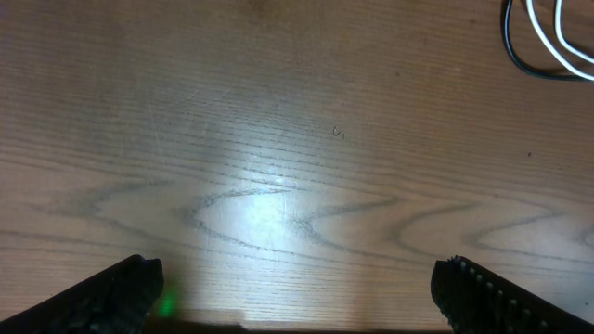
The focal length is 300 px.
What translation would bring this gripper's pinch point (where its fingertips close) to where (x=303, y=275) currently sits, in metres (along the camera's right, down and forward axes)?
(0.006, 0.084, 0.234)

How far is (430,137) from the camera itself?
27.2cm

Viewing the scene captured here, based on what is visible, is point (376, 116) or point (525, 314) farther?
point (376, 116)

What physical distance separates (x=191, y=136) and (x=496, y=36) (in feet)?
0.850

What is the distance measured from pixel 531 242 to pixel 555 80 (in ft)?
0.622

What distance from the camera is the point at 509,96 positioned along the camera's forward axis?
26.2 cm

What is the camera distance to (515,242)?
1.125 feet

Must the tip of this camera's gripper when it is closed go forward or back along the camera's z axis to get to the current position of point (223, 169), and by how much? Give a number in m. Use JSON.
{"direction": "forward", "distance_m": 0.168}

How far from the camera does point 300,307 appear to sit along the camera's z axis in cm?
35.1

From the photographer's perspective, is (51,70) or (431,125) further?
(431,125)

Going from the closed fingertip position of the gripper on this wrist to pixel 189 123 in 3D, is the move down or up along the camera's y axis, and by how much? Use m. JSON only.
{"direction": "up", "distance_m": 0.069}

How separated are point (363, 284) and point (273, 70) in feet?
0.838

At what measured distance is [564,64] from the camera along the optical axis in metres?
0.253

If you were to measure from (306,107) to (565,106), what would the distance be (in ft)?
0.785

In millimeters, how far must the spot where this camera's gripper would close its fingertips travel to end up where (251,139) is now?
174

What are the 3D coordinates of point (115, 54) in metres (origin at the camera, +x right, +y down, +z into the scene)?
(-0.132, -0.082, 0.215)

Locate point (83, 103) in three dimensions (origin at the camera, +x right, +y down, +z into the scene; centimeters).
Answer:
(-16.4, -4.9, 22.7)

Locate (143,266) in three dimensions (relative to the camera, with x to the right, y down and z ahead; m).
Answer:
(-0.043, 0.028, 0.083)

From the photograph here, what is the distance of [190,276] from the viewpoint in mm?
312

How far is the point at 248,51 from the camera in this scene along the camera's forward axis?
8.83 inches

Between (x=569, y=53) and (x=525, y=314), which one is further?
(x=569, y=53)

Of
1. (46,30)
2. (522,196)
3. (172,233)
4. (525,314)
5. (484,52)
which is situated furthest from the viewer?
(522,196)

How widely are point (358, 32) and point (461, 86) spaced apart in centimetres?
10.2

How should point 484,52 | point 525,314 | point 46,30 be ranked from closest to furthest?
point 525,314 < point 46,30 < point 484,52

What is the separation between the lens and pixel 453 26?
232 mm

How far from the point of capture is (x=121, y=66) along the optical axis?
0.219 m

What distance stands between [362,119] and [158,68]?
166 millimetres
